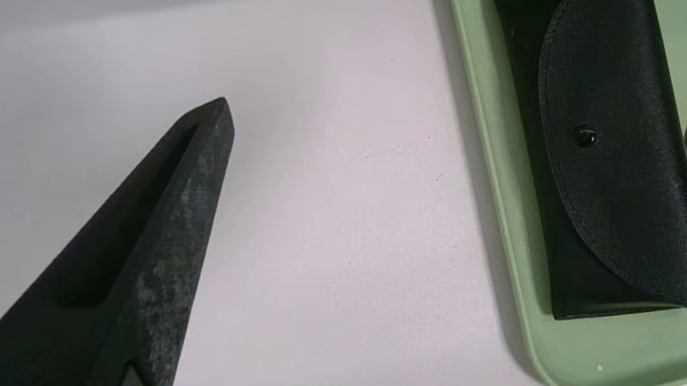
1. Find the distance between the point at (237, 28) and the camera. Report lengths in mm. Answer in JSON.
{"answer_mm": 297}
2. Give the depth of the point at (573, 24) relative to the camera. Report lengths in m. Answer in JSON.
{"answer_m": 0.262}
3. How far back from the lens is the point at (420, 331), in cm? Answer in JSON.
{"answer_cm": 28.9}
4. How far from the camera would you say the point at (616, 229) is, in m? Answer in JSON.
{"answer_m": 0.257}
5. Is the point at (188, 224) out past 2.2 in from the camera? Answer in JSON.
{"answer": true}
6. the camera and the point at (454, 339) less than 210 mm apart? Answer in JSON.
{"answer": false}
